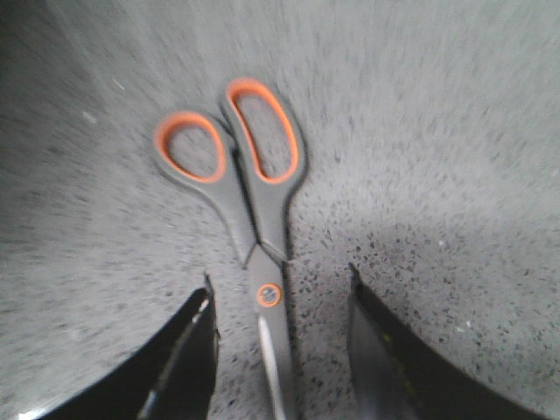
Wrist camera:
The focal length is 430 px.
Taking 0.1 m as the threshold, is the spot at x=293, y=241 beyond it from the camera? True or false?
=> True
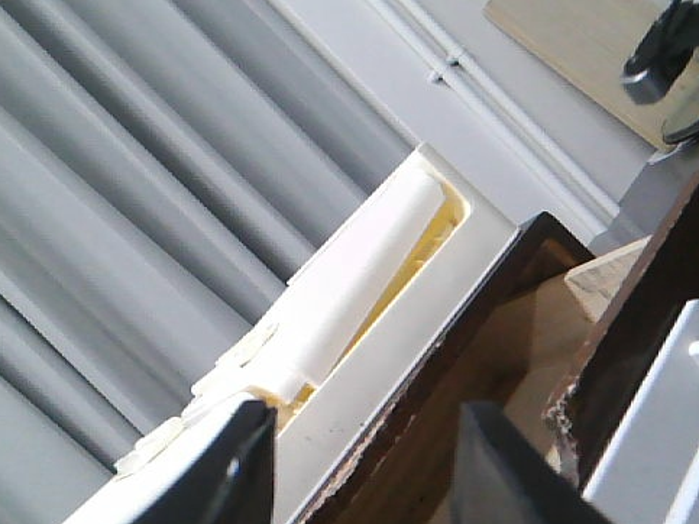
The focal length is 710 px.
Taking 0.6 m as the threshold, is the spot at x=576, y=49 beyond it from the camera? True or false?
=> True
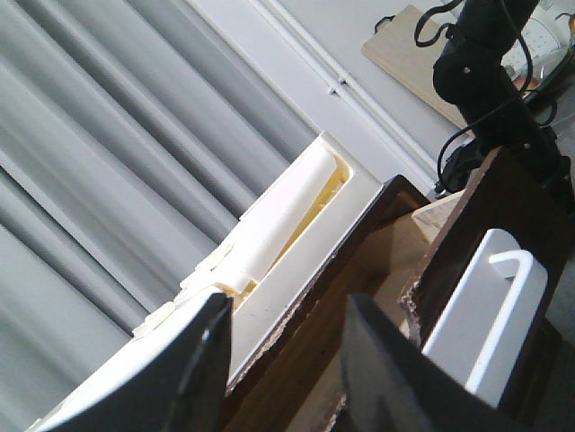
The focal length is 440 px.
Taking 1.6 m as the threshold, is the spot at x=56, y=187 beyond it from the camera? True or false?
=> False
